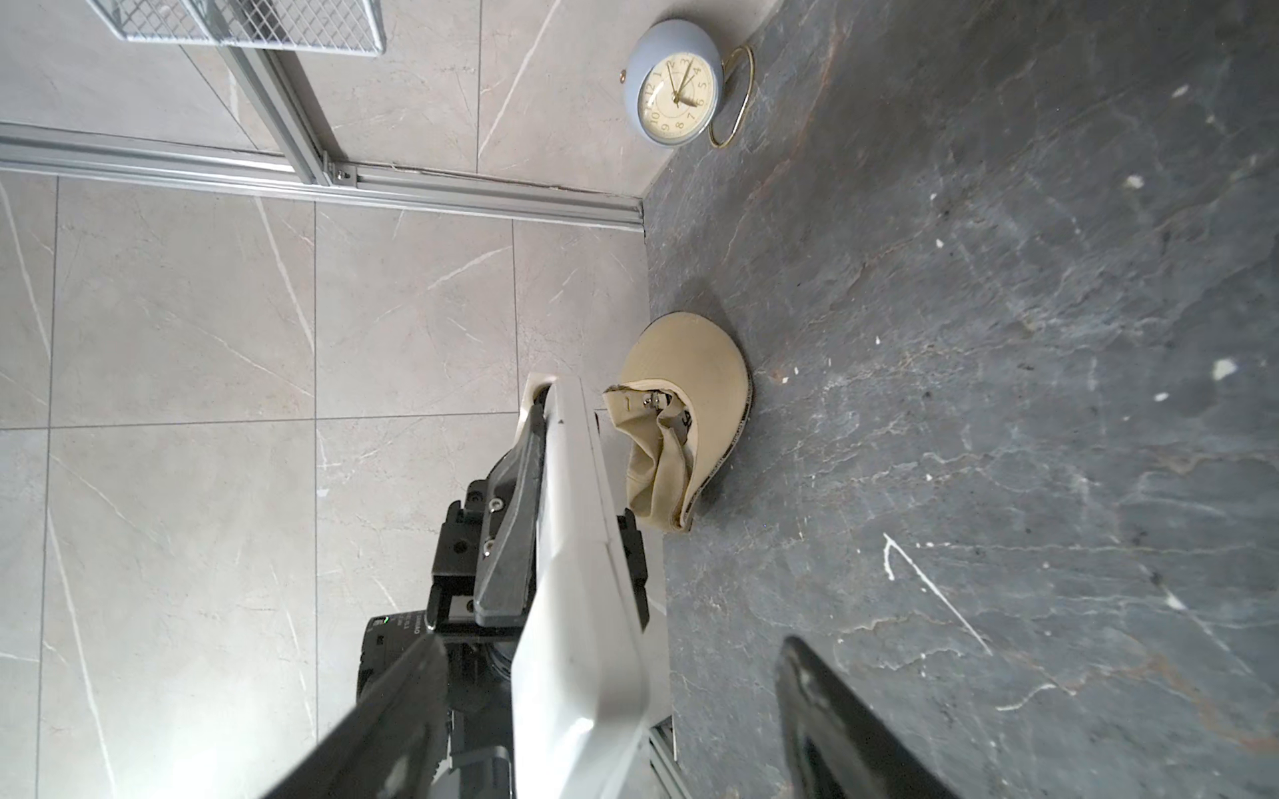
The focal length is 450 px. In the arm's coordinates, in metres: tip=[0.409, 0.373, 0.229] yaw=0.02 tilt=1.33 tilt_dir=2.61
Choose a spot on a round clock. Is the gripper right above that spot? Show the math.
Round clock: pixel (672, 78)
Where the gripper would land: (607, 656)
Gap right in the picture: about -0.239 m (measured in the arm's xy plane; from this camera angle, the point appears right of the landing spot)
Gap up in the picture: about 0.324 m
Picture right, in the arm's axes = (cos(yaw), sin(yaw)) = (cos(0.02), sin(0.02)) = (1.000, 0.020)
Picture up, in the arm's axes = (-sin(yaw), cos(yaw)) = (-0.020, 1.000)
Move = gap right * picture right + gap up * picture up = -0.239 * (1.000, 0.020) + 0.324 * (-0.020, 1.000) = (-0.245, 0.319) m
New position = tip + move = (0.409, 0.373) + (-0.245, 0.319) = (0.164, 0.692) m
Distance to move = sqrt((-0.245)^2 + 0.319^2) = 0.402 m
Lined up (within 0.02 m)? 0.402 >= 0.02, so no
